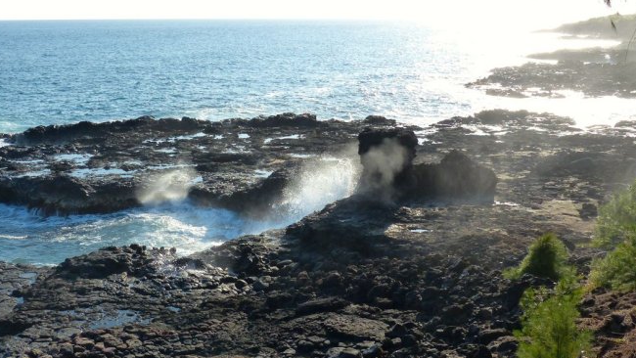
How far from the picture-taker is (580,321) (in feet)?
44.2

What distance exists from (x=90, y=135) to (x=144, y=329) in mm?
31225

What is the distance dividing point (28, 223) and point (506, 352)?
2510 cm

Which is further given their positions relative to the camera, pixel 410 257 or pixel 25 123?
pixel 25 123

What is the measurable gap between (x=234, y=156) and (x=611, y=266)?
27606mm

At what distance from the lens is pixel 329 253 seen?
24.5m

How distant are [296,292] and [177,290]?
13.9ft

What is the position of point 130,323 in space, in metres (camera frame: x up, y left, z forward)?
(-4.33, 5.62, 20.05)

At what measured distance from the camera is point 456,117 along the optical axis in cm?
5303

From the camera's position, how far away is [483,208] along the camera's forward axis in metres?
28.2

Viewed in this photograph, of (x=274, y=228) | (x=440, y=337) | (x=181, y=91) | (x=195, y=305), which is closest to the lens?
(x=440, y=337)

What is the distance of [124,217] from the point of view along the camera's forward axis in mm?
31952

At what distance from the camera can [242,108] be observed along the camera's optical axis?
64.6 m

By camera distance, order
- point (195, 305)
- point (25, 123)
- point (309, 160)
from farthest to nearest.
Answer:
1. point (25, 123)
2. point (309, 160)
3. point (195, 305)

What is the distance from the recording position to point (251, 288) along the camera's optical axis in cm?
2248

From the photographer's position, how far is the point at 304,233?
26225 mm

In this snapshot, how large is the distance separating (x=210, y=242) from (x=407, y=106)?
41448 mm

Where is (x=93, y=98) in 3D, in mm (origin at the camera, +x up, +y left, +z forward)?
(8663, 24096, 71932)

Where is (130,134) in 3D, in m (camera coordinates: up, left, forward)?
(3.16, 13.31, 47.62)

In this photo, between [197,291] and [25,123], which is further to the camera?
[25,123]

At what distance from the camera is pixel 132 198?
1321 inches

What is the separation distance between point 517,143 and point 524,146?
82 cm
